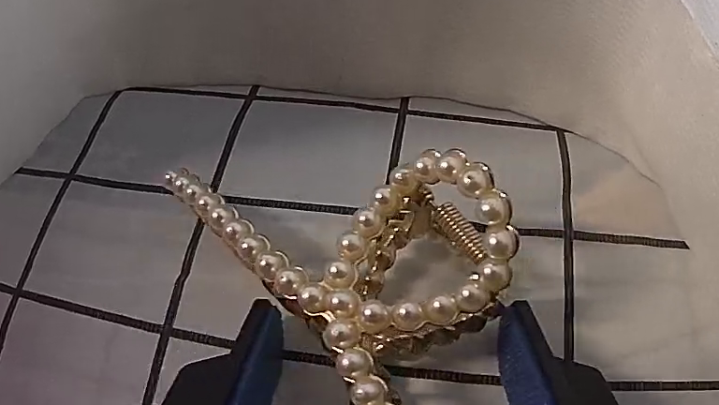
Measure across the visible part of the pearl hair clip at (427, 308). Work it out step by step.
Physical size ≈ 4.2 cm
Endpoints: (339, 373), (519, 242)
Size in the image = sqrt((519 - 339)^2 + (373 - 242)^2) = 223 px
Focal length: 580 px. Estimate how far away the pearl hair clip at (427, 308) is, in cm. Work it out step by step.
Distance from the camera = focal length * physical size / size in the image = 580 * 4.2 / 223 = 10.9 cm
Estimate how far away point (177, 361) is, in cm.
12.2
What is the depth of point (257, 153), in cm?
15.7
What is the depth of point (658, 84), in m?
0.10
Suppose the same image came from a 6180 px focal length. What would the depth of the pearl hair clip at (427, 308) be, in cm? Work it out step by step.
Distance from the camera = focal length * physical size / size in the image = 6180 * 4.2 / 223 = 116.4 cm
